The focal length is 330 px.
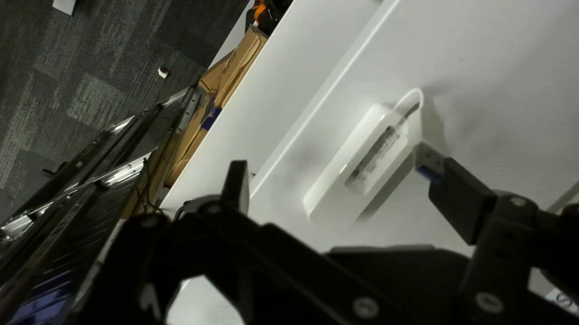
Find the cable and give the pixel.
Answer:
(415, 92)

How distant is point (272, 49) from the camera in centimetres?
48.8

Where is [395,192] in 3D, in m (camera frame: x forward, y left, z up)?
(0.198, -0.063, -0.017)

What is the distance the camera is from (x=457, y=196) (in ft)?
0.441

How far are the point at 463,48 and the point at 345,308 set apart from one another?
0.531ft

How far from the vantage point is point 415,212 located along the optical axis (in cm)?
20.6

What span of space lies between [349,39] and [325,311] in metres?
0.477

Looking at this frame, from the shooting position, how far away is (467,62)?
0.179 metres

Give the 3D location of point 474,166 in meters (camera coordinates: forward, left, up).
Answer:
(0.206, -0.114, -0.002)

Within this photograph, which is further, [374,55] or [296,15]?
[296,15]

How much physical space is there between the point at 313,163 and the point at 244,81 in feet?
1.112

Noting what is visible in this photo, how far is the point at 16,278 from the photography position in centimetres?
50.5

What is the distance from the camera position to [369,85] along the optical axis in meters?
0.180

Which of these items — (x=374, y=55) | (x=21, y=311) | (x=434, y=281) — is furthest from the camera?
(x=21, y=311)

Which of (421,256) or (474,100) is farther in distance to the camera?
(474,100)

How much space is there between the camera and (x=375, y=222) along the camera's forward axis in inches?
8.16

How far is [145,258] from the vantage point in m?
0.089

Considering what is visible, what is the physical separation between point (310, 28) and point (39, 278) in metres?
0.542
